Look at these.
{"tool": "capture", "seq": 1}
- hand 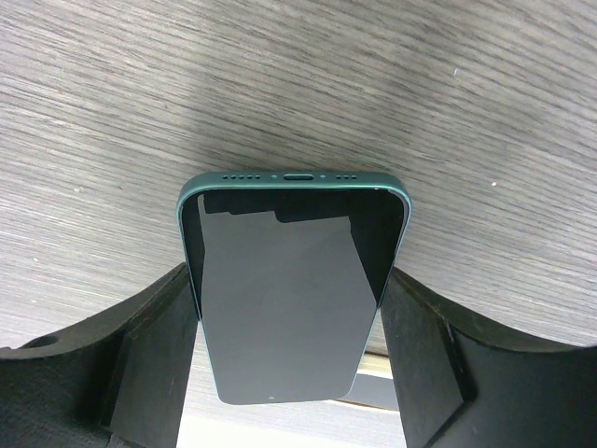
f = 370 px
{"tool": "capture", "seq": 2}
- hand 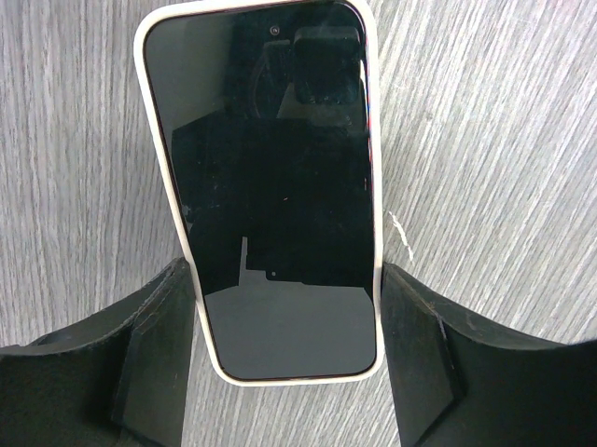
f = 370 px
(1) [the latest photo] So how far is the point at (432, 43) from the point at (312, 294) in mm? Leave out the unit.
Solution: 98
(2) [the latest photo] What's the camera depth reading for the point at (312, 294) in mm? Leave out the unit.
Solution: 144
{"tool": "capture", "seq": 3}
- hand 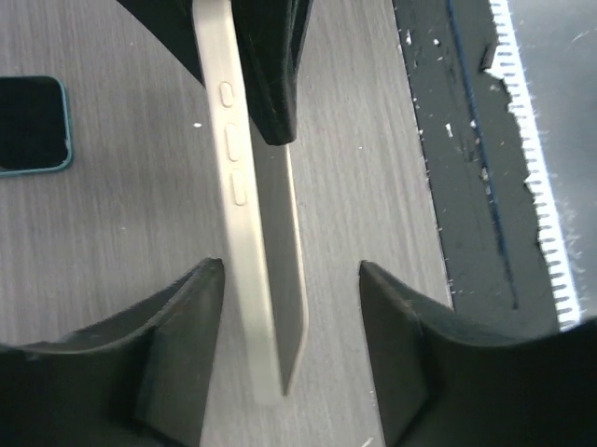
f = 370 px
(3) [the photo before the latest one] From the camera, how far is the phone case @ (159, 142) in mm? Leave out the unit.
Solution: 125
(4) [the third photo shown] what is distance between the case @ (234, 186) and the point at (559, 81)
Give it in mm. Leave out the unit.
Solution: 405
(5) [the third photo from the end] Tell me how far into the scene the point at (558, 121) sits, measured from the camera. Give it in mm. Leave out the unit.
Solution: 92
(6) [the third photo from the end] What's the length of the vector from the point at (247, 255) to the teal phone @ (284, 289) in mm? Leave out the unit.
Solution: 22
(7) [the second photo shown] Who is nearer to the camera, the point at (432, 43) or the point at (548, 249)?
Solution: point at (432, 43)
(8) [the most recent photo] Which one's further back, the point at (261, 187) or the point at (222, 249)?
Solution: point at (222, 249)
